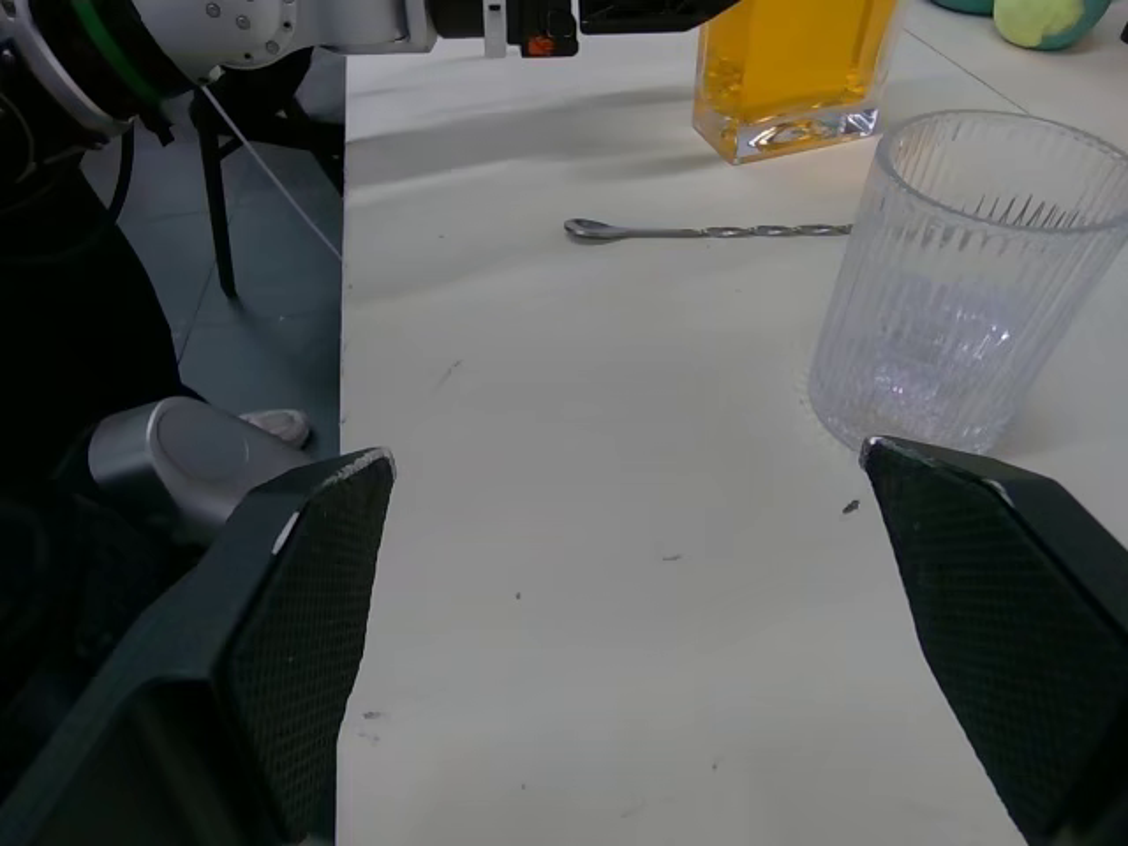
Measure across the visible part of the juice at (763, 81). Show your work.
True size ≈ 10.1 cm
Edges: (697, 81), (882, 81)
Apparent size = 882 - 697 = 185 px
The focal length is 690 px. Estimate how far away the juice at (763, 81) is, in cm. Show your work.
Distance = focal length * true size / apparent size = 690 * 10.1 / 185 = 37.7 cm
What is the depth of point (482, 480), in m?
0.23
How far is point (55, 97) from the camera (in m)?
0.29
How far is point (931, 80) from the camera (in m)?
0.43
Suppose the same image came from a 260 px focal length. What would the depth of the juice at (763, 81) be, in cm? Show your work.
Distance = focal length * true size / apparent size = 260 * 10.1 / 185 = 14.2 cm
